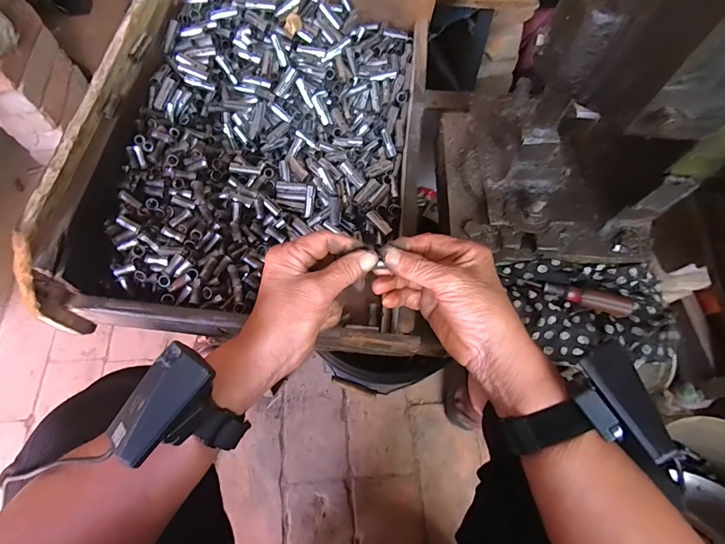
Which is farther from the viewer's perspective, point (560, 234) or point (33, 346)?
point (33, 346)

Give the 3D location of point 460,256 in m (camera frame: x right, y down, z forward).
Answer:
(0.080, -0.014, 0.333)

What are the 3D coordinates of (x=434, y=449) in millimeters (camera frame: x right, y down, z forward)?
(129, 323, 747)

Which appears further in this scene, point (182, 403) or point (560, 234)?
point (560, 234)

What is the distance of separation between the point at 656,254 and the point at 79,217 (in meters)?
0.810

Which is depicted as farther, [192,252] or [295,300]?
[192,252]

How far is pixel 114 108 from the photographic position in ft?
1.282

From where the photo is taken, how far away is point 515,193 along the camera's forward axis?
0.451 meters

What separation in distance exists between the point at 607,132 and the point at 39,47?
1.156m

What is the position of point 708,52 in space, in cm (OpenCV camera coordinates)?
(19.1, -12.3, 22.9)

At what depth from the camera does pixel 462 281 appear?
12.00 inches

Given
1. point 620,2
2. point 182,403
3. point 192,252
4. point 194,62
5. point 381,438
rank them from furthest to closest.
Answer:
point 381,438, point 194,62, point 192,252, point 620,2, point 182,403

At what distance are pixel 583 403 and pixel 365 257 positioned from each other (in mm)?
177

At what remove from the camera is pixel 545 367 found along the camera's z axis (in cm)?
29.8

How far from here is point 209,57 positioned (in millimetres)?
460

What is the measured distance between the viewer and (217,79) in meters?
0.463

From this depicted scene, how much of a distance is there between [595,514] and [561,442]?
0.041 metres

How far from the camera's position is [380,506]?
0.717 m

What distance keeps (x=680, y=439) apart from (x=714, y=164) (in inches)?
19.78

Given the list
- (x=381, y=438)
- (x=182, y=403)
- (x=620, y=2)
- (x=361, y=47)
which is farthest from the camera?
(x=381, y=438)

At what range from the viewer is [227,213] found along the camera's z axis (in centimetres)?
44.3

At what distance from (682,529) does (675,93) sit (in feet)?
0.870

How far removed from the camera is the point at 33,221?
1.045 ft
